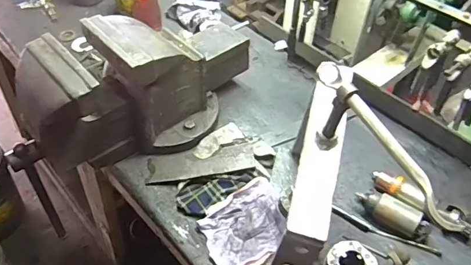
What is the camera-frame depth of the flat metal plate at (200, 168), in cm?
90.2
